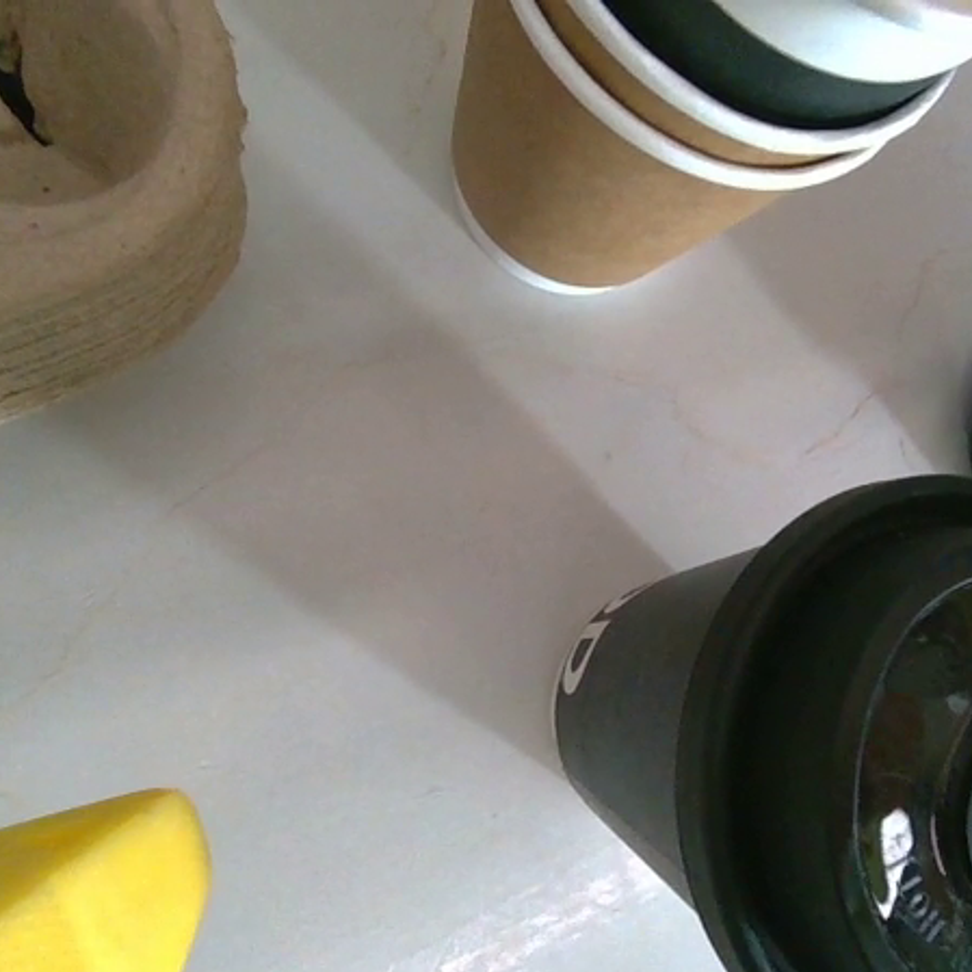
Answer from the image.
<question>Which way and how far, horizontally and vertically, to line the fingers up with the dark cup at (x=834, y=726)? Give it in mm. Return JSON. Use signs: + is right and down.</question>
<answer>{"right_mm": 25, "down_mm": -5}</answer>
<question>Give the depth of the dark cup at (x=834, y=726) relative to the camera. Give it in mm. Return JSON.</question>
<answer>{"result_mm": 103}</answer>
